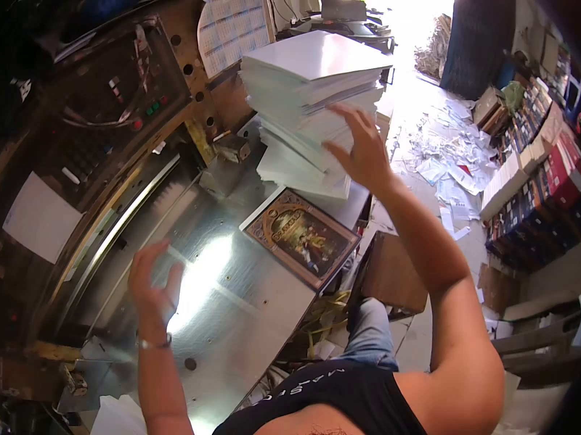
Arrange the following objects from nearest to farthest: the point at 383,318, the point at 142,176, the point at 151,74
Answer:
1. the point at 151,74
2. the point at 142,176
3. the point at 383,318

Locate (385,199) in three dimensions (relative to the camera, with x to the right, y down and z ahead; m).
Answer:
(0.158, -0.029, 0.350)

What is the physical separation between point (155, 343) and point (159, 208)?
78.0 centimetres

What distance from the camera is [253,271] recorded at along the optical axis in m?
0.636

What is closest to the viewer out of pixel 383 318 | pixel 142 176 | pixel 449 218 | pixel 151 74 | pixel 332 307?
pixel 151 74

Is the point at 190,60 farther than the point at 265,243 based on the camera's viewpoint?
No

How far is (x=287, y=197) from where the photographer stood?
71.2cm

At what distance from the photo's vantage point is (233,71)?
21.67 inches

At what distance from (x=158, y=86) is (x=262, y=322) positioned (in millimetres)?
1080

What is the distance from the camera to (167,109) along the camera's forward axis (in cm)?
39.5

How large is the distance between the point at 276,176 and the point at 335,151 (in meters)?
0.392

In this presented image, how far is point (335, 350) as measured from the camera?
3.610 ft

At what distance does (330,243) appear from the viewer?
2.088ft

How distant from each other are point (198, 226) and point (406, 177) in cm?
154.1

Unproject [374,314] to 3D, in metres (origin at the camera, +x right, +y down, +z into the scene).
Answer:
(0.277, 0.309, 0.641)

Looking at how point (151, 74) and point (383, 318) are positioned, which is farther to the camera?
point (383, 318)

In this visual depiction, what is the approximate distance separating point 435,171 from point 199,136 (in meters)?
1.757

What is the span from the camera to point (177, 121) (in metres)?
0.474

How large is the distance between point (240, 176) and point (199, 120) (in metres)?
0.265

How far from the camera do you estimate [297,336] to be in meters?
1.161

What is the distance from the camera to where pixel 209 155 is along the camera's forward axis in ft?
2.155

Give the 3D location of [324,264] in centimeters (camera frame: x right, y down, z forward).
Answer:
(9.6, 12.9, 60.6)

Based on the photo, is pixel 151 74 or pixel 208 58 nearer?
pixel 151 74
